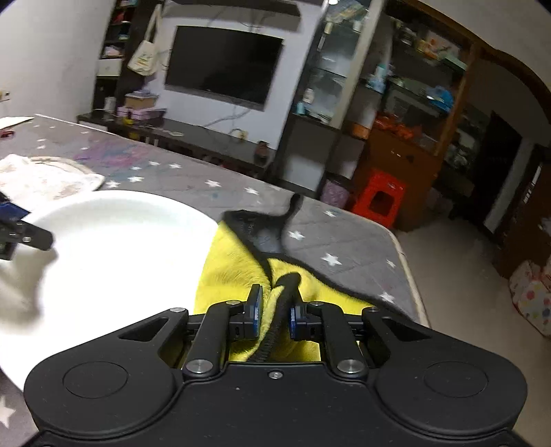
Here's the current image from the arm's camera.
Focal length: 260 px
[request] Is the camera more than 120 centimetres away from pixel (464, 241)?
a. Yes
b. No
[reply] a
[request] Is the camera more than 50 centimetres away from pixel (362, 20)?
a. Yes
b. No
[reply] a
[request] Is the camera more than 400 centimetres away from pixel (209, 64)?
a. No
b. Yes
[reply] a
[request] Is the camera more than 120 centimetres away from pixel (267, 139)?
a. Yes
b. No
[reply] a
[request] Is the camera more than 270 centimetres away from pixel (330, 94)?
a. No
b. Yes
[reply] a
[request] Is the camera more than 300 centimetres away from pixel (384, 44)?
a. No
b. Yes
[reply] a
